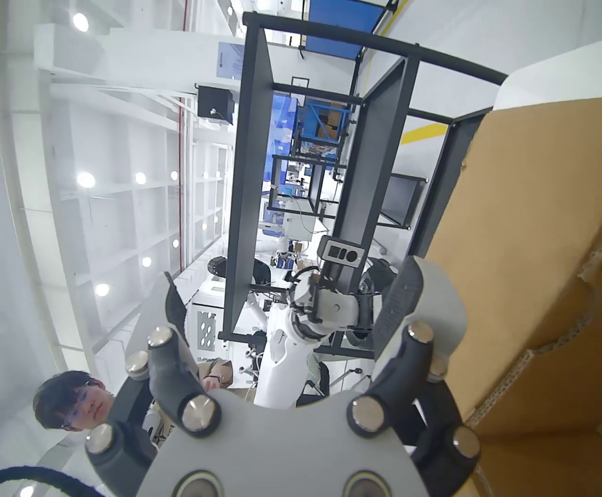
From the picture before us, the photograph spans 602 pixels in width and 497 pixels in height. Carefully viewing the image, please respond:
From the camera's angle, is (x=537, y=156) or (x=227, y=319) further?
(x=227, y=319)

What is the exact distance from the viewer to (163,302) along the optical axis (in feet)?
0.315

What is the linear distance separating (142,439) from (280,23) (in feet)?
2.057

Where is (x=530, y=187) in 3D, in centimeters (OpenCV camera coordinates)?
(11.7, -3.2, 10.4)

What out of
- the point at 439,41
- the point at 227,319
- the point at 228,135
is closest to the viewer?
the point at 227,319

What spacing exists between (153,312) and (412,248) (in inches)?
35.14

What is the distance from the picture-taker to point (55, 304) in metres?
2.898

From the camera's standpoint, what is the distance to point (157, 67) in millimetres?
2905

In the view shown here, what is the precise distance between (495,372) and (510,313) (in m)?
0.037

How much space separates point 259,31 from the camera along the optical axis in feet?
1.435

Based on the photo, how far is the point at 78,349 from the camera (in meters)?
3.194

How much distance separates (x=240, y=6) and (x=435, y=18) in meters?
4.112

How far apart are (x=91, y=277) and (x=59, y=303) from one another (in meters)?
0.525

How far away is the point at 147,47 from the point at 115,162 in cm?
170.6

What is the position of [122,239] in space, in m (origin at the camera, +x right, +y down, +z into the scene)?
(-2.985, -0.189, 3.853)

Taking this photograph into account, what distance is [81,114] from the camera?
269.0 centimetres

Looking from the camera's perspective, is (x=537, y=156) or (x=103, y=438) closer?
(x=103, y=438)

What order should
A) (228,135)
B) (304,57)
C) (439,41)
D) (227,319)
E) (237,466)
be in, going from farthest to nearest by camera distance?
(228,135), (304,57), (439,41), (227,319), (237,466)

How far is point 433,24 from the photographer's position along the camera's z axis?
1488 millimetres

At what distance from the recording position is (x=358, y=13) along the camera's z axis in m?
2.257

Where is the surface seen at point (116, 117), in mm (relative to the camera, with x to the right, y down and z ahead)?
(-2658, -1979, 3199)

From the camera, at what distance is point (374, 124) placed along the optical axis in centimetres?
60.2

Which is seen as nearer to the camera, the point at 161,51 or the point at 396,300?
the point at 396,300
